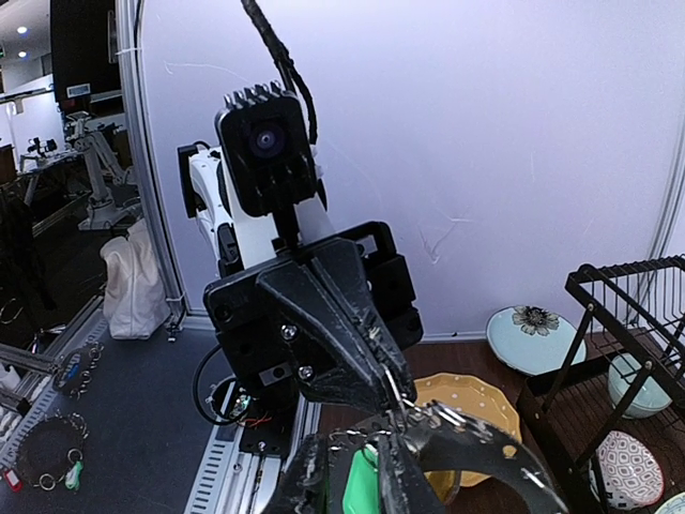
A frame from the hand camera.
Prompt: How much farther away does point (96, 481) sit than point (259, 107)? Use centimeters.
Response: 22.7

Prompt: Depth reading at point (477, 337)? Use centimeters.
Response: 64.9

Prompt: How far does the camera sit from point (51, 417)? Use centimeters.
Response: 43.4

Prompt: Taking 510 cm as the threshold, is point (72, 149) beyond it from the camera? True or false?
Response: False

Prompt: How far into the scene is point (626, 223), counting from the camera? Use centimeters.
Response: 58.3

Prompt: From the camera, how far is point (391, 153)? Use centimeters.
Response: 55.8

